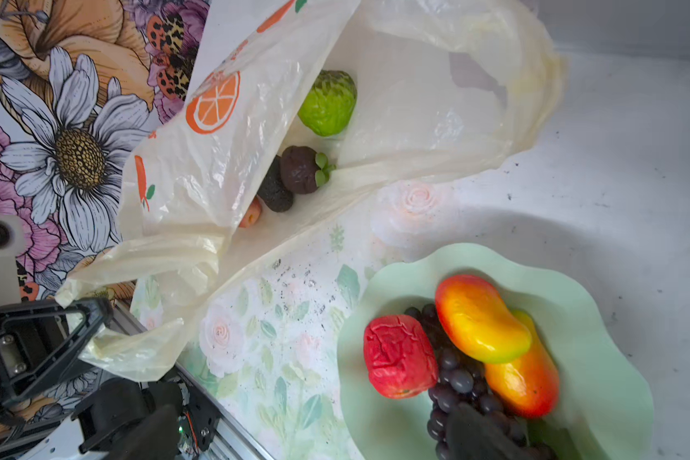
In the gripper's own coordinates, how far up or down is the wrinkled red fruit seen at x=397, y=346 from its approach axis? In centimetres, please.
8.7 down
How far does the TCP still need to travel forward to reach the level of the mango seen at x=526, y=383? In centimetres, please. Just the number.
9.4
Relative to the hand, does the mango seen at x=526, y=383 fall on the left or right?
right
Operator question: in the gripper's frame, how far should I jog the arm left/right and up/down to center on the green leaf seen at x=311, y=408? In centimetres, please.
0.1 right; 24.5 down
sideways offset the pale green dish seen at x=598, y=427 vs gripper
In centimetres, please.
20.7 right
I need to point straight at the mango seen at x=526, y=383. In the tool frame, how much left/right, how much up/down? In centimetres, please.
17.3 right; 9.3 down
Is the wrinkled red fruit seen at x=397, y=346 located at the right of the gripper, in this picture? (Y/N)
Y
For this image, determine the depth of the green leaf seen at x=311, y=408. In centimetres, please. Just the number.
37.5
